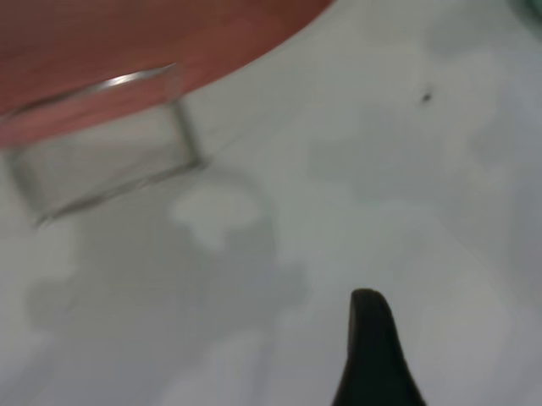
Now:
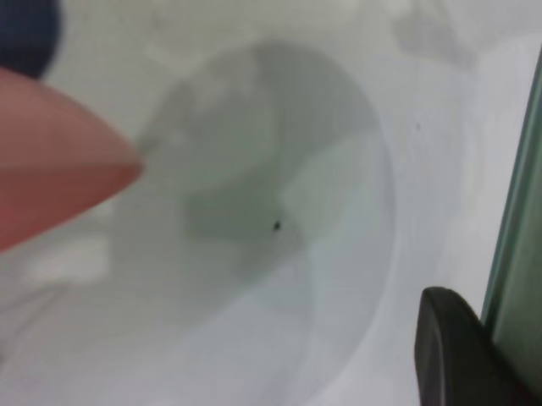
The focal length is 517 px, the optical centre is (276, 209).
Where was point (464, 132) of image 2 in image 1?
out of view
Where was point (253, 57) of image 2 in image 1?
out of view
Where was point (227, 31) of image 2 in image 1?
out of view
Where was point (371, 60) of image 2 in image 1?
out of view
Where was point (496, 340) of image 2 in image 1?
on the gripper
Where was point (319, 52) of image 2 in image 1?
out of view
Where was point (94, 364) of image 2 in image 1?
[264, 197]
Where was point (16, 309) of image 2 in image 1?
[213, 145]
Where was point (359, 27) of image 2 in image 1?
out of view
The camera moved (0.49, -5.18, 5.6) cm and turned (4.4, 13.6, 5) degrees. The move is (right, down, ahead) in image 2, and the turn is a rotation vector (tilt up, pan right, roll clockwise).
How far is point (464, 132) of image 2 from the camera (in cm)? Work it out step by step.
Same point in image 1: out of view, so can't triangulate
Depth ≈ 34.6 cm
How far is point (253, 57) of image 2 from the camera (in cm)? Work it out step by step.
Same point in image 1: out of view, so can't triangulate
Depth ≈ 27.6 cm
